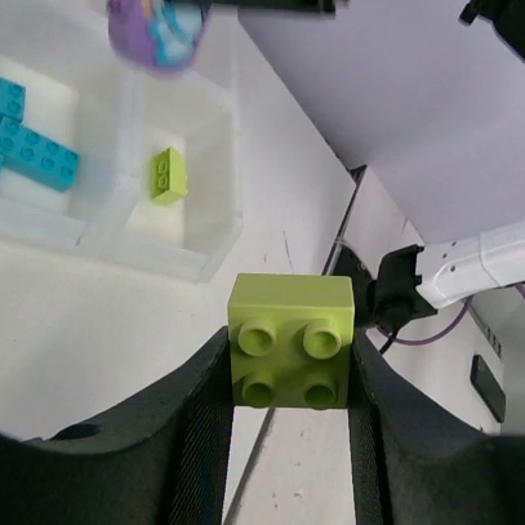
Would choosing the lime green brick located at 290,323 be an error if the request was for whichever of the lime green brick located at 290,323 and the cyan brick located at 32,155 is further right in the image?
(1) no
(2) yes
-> (1) no
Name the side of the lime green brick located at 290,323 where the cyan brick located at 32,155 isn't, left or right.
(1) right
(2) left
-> (1) right
